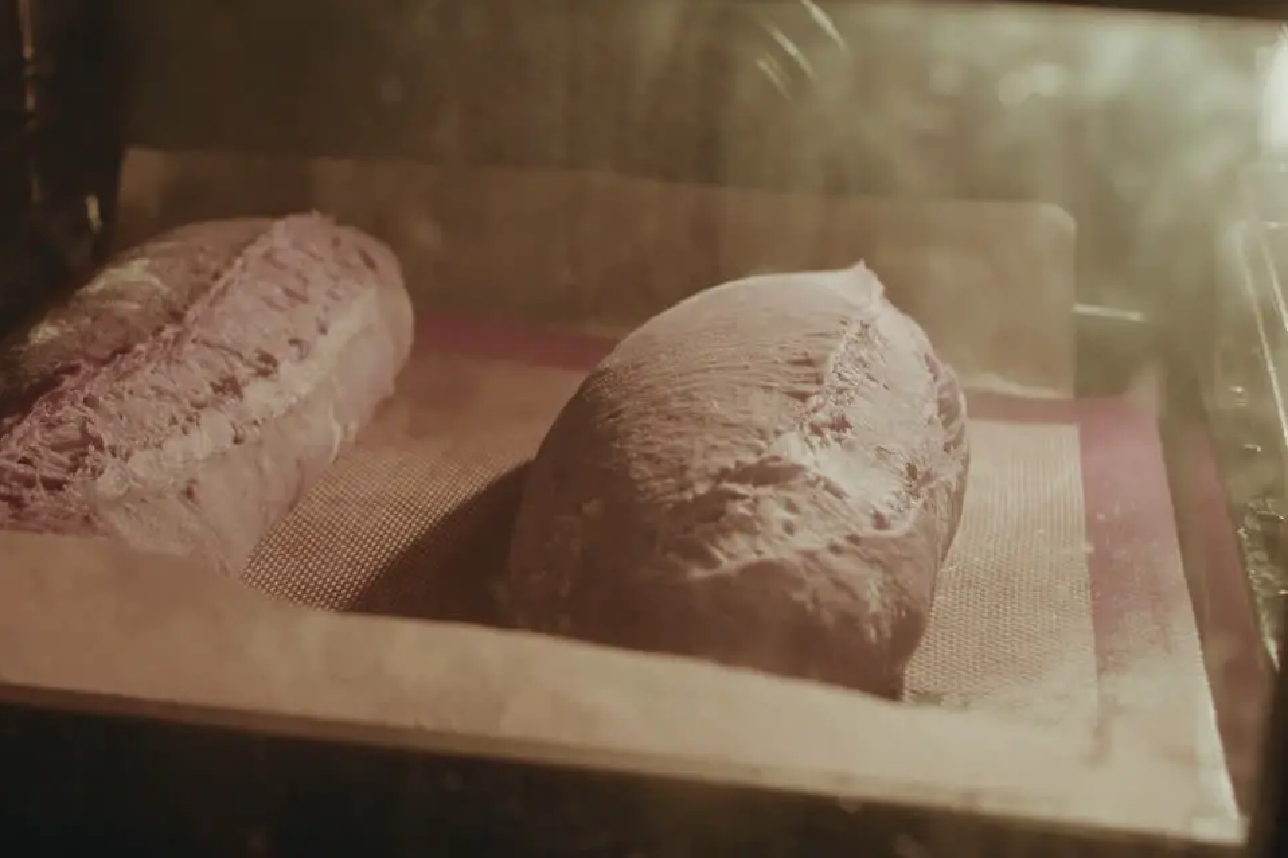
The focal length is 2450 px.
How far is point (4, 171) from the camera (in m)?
0.821
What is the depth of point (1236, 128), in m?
0.665
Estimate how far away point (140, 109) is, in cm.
83.3
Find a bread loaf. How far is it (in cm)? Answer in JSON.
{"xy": [168, 396], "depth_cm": 69.4}
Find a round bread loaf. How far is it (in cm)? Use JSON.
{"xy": [752, 486], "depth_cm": 61.9}
